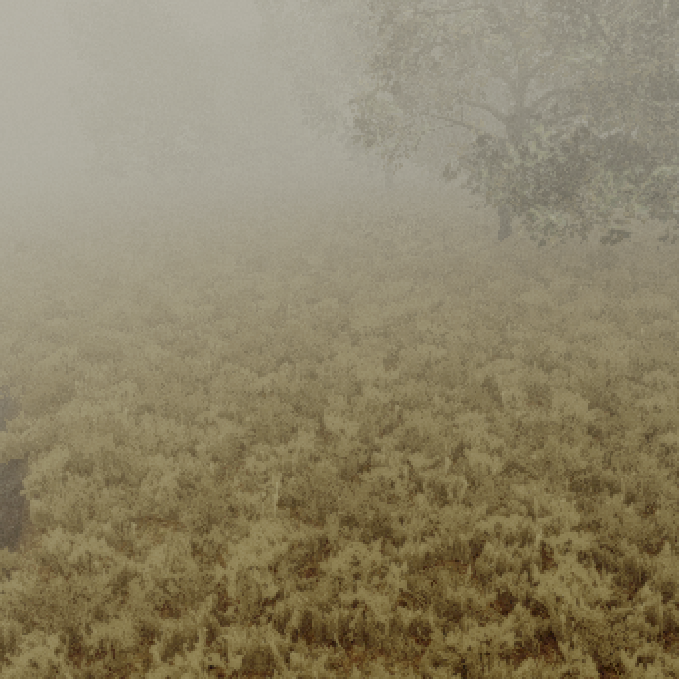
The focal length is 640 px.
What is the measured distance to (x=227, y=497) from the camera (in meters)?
7.28

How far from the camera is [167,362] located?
10754mm

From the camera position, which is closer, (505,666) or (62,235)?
(505,666)

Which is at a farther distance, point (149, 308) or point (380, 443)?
point (149, 308)

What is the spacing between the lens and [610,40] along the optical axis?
15684 millimetres

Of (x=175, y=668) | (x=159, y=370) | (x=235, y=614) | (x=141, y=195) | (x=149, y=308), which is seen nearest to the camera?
(x=175, y=668)

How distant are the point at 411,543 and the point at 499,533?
1.20 metres

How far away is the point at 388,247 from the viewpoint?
70.0 feet

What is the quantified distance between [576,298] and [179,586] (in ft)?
40.4

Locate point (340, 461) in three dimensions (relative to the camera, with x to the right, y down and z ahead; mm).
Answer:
(-15, 1507, 7912)

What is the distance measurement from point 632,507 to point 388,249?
14.5 metres

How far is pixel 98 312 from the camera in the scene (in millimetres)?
14450

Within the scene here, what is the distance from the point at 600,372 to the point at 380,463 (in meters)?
3.81

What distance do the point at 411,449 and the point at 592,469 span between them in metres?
2.23

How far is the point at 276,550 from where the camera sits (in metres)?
6.23

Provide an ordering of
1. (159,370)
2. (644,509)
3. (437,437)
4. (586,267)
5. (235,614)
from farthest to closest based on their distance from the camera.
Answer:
(586,267) → (159,370) → (437,437) → (644,509) → (235,614)

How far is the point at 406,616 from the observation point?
582 centimetres

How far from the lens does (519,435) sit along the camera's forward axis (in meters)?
9.49

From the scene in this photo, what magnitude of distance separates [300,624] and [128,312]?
994 centimetres

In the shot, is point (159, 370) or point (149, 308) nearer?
point (159, 370)
